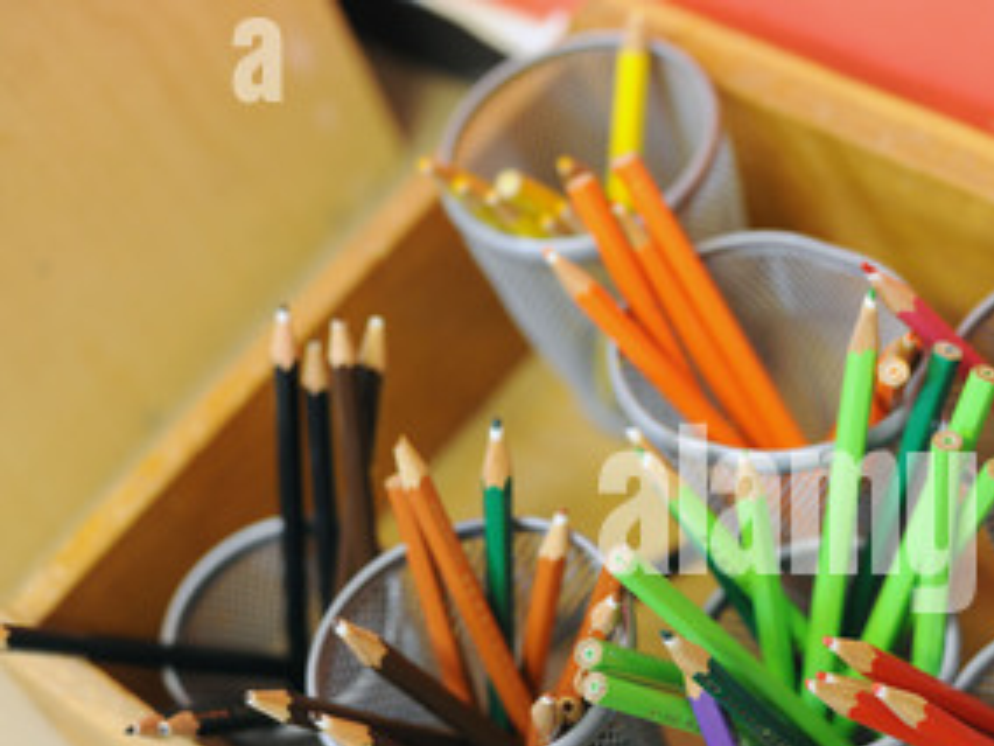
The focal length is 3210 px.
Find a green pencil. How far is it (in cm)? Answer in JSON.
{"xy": [841, 492], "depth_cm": 89.2}
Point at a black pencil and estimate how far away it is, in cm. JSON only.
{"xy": [288, 485], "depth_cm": 99.0}
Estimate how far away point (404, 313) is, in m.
1.057
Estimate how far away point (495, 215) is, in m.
1.012
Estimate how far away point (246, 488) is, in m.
1.031
